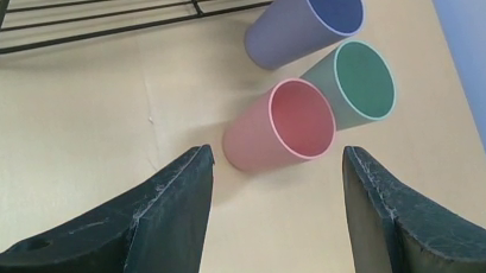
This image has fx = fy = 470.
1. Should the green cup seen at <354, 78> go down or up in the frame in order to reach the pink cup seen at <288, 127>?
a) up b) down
b
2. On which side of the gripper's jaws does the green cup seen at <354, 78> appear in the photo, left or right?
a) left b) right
b
